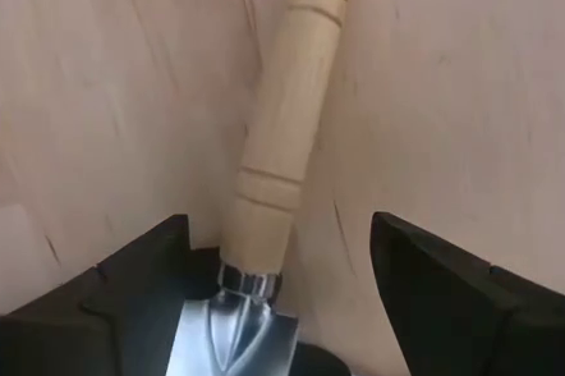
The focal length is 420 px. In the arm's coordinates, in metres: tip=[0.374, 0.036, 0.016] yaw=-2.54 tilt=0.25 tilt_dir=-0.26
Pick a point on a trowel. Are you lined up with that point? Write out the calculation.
Trowel: at (279, 157)
Where the gripper would land: (283, 228)
Gap right in the picture ≈ -0.001 m
Gap up in the picture ≈ 0.019 m
Picture right, in the arm's axes = (cos(yaw), sin(yaw)) = (cos(-2.54), sin(-2.54)) = (-0.824, -0.566)
Picture up, in the arm's axes = (-sin(yaw), cos(yaw)) = (0.566, -0.824)
Move = gap right × picture right + gap up × picture up = -0.001 × (-0.824, -0.566) + 0.019 × (0.566, -0.824) = (0.012, -0.015) m
Goal = tip + move = (0.374, 0.036) + (0.012, -0.015) = (0.386, 0.021) m
Distance to move = √(0.012² + (-0.015)²) = 0.019 m
Lined up (within 0.02 m)? 0.019 < 0.02, so yes
